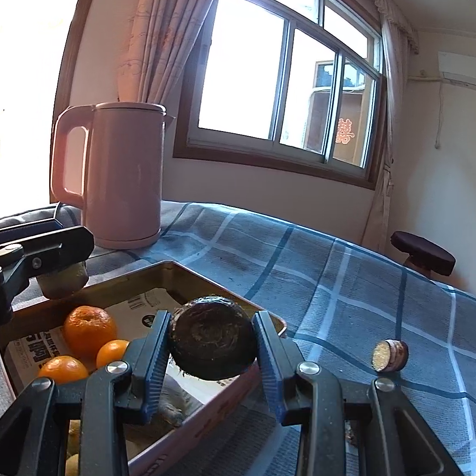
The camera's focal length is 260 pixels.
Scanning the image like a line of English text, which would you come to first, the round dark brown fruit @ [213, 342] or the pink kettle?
The pink kettle.
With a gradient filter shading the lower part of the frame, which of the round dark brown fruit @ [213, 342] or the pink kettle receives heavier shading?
The round dark brown fruit.
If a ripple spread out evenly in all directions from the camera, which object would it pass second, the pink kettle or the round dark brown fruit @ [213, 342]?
The pink kettle.
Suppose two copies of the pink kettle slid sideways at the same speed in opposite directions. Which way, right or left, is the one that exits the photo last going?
Right.
